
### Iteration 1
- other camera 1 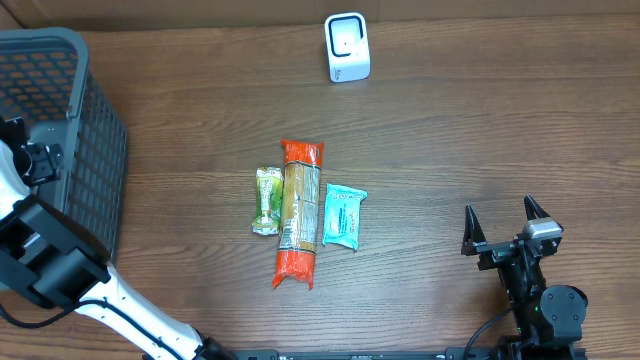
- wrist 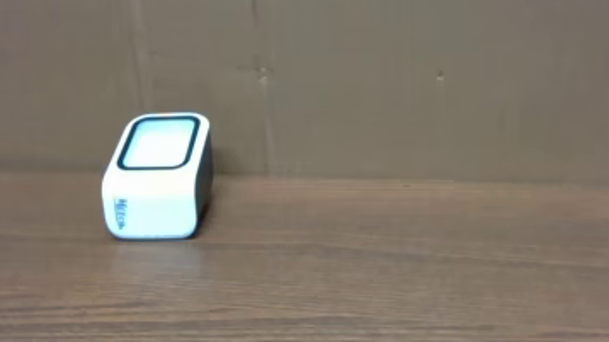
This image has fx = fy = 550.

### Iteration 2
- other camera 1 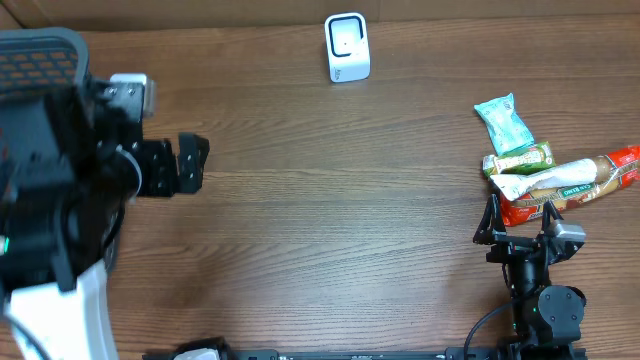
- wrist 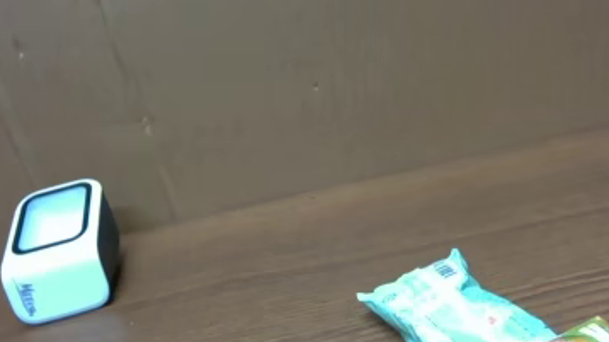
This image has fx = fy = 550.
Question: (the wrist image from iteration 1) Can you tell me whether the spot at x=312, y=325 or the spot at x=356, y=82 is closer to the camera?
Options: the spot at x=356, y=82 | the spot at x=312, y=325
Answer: the spot at x=312, y=325

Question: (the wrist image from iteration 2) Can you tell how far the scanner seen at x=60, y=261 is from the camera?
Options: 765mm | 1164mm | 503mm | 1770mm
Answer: 503mm

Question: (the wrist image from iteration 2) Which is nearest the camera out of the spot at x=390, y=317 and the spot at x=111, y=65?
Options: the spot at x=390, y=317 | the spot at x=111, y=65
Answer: the spot at x=390, y=317

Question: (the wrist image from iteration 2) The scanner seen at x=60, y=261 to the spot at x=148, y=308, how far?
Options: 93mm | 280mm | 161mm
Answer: 93mm

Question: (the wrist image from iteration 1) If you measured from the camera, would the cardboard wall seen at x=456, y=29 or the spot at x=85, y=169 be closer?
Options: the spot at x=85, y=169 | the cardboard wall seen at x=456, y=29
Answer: the cardboard wall seen at x=456, y=29

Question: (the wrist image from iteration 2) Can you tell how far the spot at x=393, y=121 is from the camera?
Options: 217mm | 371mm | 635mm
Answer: 635mm

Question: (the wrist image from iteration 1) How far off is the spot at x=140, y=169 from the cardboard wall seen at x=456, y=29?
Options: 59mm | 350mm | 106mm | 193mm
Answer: 350mm

